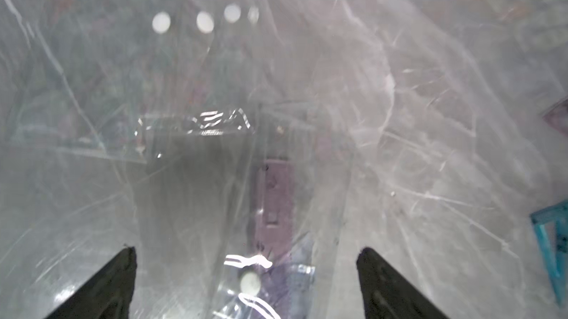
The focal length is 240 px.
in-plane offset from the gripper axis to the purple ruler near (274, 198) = Right 16 mm, down 33 mm
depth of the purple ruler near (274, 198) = 170 mm
